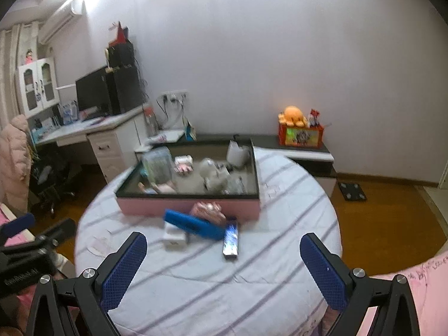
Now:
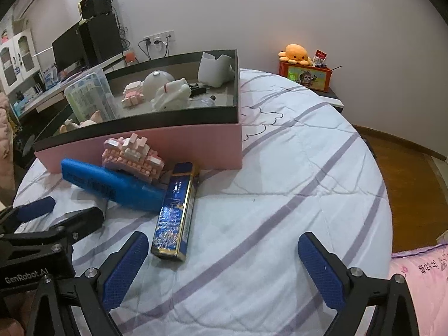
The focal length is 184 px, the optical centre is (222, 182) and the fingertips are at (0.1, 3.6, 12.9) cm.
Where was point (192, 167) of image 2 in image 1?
[236, 219]
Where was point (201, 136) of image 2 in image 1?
[242, 205]
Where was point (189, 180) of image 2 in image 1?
[236, 224]
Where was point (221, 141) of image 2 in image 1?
[249, 207]
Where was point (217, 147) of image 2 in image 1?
[248, 210]
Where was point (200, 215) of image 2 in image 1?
[242, 239]
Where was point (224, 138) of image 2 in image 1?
[251, 206]
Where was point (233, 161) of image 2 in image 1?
[255, 216]
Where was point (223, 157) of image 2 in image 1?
[250, 215]
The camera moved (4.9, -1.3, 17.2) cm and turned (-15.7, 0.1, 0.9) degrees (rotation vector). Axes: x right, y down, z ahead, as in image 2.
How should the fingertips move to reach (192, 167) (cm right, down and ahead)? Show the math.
Match in image 1: (236, 219)
Lens distortion: small
Corrected for the turn = (236, 219) rotated by (15.7, -0.1, -0.9) degrees = (236, 168)
Disparity in x = 236 − 192 = 44 px
Pixels from centre = 236 − 222 = 14 px
Depth = (focal length × move right − pixels from centre × move ahead) ÷ disparity = (184 × 4.9 − 14 × 17.2) ÷ 44 = (901.6 − 240.8) ÷ 44 = 660.8 ÷ 44 = 15.0 cm
Right of the camera = (x − centre x) × depth ÷ focal length = (192 − 222) × 15.0 ÷ 184 = -2.4 cm
Down from the camera = (y − centre y) × depth ÷ focal length = (167 − 182) × 15.0 ÷ 184 = -1.2 cm
From the fingertips = (right, down, depth) − fingertips = (-2.4, -1.2, 15.0) − (0.1, 3.6, 12.9) = (-2.5, -4.8, 2.1) cm
Would closing now pinch that exact spot? no
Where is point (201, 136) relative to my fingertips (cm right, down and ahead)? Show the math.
Match in image 1: (242, 205)
Lens distortion: small
Corrected for the turn = (242, 205) rotated by (15.7, -0.1, -0.9) degrees = (242, 154)
Disparity in x = 242 − 201 = 41 px
Pixels from centre = 242 − 222 = 20 px
Depth = (focal length × move right − pixels from centre × move ahead) ÷ disparity = (184 × 4.9 − 20 × 17.2) ÷ 41 = (901.6 − 344) ÷ 41 = 557.6 ÷ 41 = 13.6 cm
Right of the camera = (x − centre x) × depth ÷ focal length = (201 − 222) × 13.6 ÷ 184 = -1.6 cm
Down from the camera = (y − centre y) × depth ÷ focal length = (136 − 182) × 13.6 ÷ 184 = -3.4 cm
From the fingertips = (right, down, depth) − fingertips = (-1.6, -3.4, 13.6) − (0.1, 3.6, 12.9) = (-1.7, -7.0, 0.7) cm
Would closing now pinch that exact spot? no
